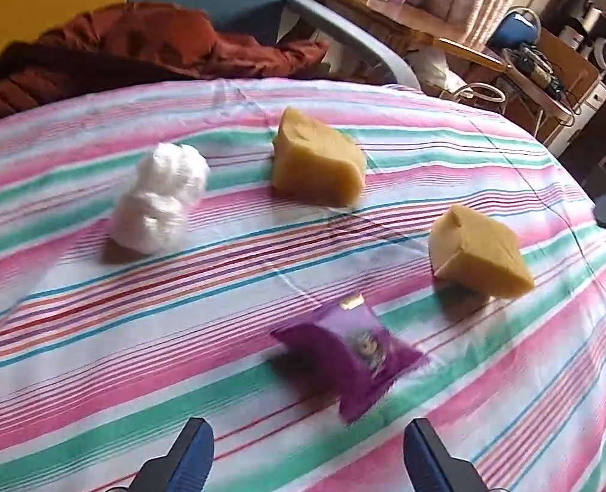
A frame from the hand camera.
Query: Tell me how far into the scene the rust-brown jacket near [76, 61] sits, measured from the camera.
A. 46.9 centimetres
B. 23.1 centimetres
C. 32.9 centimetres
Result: C
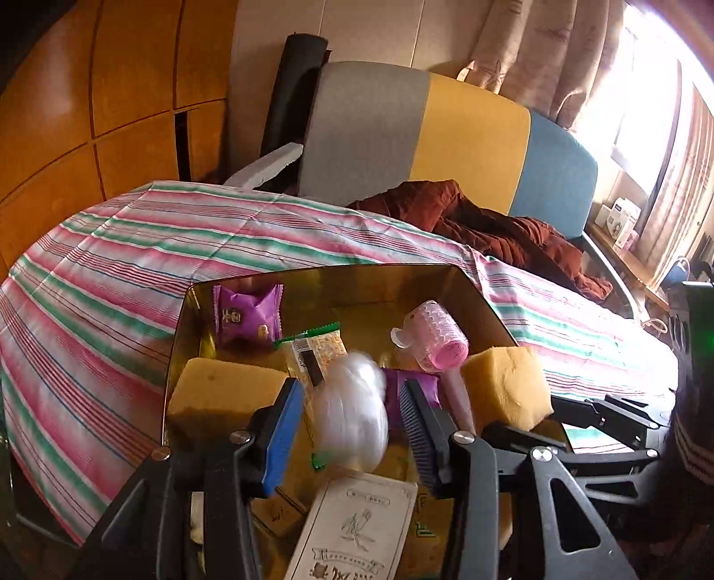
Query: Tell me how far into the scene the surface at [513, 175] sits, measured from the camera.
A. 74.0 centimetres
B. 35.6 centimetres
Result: A
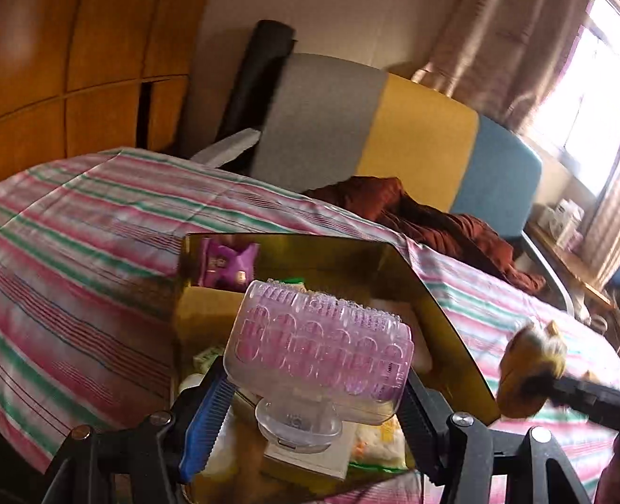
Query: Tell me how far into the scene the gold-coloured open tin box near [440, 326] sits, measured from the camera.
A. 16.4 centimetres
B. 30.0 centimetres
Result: B
